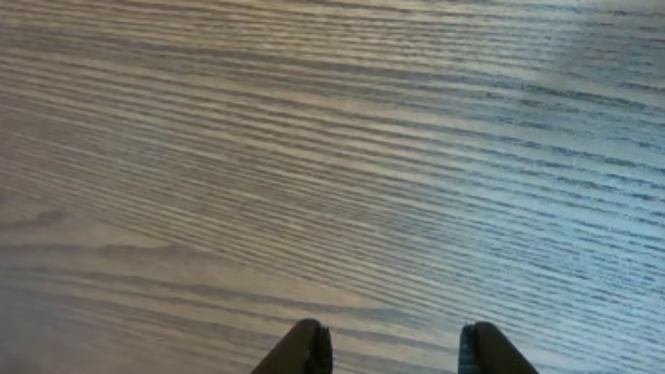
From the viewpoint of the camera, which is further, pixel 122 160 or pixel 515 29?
pixel 122 160

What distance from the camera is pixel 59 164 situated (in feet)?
0.91

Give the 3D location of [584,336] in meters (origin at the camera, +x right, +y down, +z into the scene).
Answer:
(0.077, 0.046, 0.177)

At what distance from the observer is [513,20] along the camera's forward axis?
142mm

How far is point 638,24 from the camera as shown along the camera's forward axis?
5.00 inches

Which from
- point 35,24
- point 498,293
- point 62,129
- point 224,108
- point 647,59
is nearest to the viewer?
point 647,59

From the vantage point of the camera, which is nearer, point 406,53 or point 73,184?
point 406,53

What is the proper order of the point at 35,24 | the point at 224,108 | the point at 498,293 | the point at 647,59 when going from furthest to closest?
the point at 35,24, the point at 224,108, the point at 498,293, the point at 647,59

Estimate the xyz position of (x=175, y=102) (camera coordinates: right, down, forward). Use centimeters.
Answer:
(-5.7, -3.1, 22.0)

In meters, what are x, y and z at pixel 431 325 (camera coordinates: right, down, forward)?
(0.035, 0.048, 0.208)

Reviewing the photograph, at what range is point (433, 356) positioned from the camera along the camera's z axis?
21.5 centimetres

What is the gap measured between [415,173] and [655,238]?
7.0 centimetres

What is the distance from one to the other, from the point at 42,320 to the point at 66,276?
0.06m

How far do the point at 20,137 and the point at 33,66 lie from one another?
1.78 inches

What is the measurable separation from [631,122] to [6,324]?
391mm

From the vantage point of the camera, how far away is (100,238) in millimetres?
292

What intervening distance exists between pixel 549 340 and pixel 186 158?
145mm

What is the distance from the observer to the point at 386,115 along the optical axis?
0.17 meters

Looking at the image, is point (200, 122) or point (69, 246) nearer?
point (200, 122)

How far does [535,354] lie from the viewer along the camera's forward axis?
191 millimetres

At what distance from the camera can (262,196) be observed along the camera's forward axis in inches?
8.67

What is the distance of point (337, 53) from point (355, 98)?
1.5 centimetres

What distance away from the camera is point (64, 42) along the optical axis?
0.772 feet
